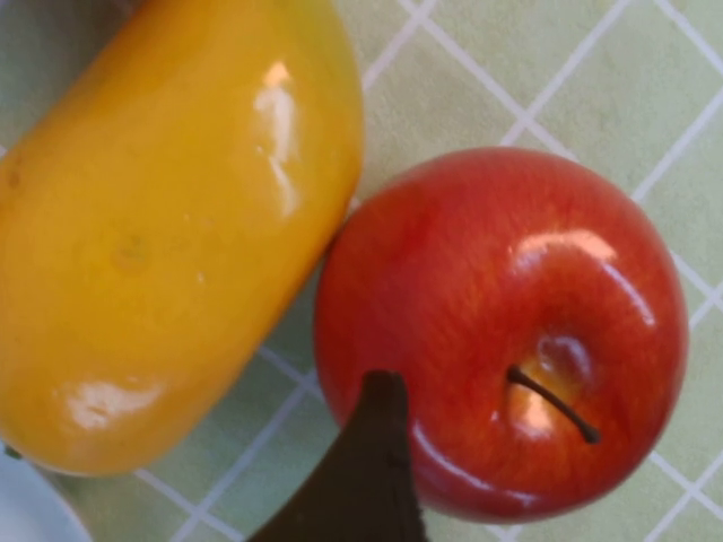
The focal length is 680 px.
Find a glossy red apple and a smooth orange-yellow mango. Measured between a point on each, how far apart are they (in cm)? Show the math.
Glossy red apple: pixel (504, 328), depth ≈ 12.9 cm
Smooth orange-yellow mango: pixel (158, 227), depth ≈ 12.7 cm
Difference in the image plane ≈ 6.7 cm
Depth difference = 12.9 - 12.7 = 0.2 cm
Straight-line distance = √(difference in the image plane² + depth difference²) = √(6.7² + 0.2²) = 6.7 cm
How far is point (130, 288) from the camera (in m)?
0.128
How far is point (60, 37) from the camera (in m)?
0.168
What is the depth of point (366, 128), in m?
0.179
